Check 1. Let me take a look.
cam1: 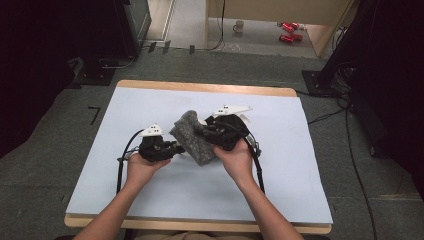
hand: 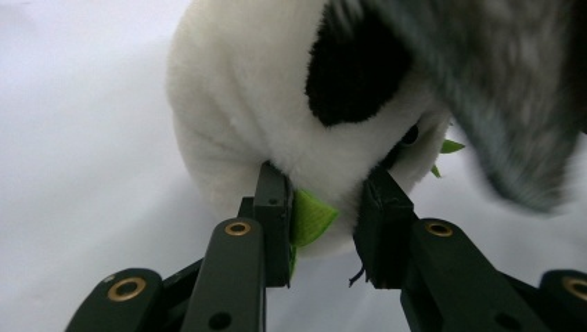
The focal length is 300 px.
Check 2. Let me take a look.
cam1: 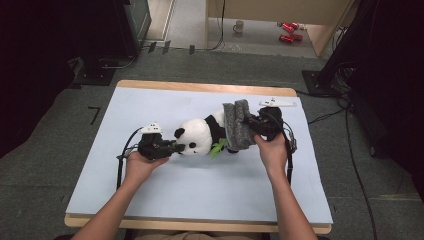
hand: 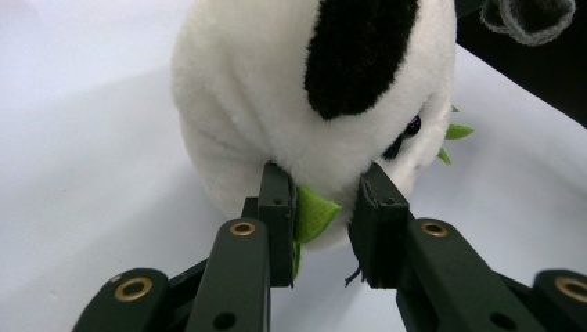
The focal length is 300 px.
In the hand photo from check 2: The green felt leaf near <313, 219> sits 89 millimeters from the camera.
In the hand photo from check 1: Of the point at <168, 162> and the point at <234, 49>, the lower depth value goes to the point at <234, 49>.
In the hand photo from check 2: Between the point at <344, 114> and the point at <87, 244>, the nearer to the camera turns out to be the point at <344, 114>.
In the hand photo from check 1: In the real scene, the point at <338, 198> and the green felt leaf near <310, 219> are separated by 10 millimeters, point to point.
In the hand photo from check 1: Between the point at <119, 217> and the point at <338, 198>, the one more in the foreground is the point at <338, 198>.
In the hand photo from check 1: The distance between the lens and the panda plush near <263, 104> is 95 millimeters.
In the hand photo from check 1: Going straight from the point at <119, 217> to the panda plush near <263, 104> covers 104 millimeters.
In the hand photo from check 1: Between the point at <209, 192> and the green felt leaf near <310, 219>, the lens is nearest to the green felt leaf near <310, 219>.
